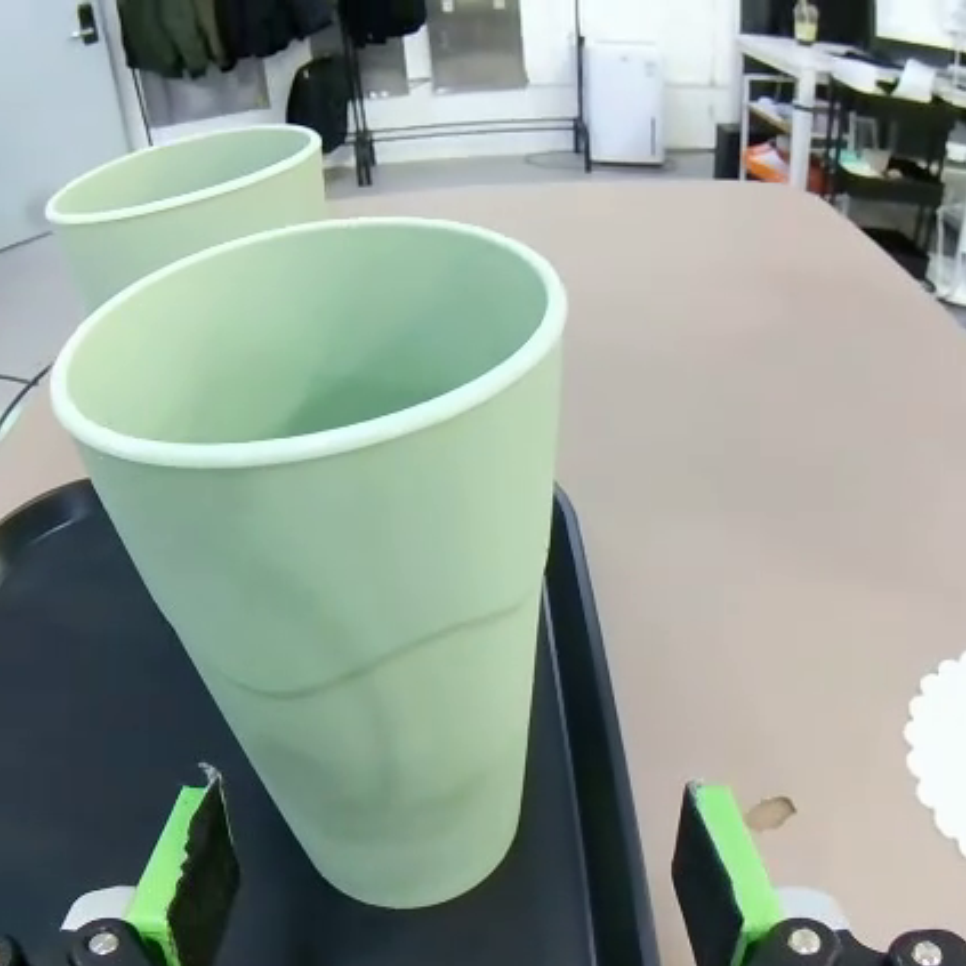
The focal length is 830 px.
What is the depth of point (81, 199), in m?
0.23
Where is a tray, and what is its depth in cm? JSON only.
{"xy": [53, 718], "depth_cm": 27.8}
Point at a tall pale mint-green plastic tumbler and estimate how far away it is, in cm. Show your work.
Position in the image: (373, 649)
Opposite edges: (123, 541), (542, 573)
Span in the image = √((542 - 123)² + (573 - 541)²) = 420 px
True span ≈ 7.2 cm
Depth = focal length × true span / span in the image = 830 × 7.2 / 420 = 14.2 cm
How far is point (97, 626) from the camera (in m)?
0.31
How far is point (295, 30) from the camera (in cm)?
292.6
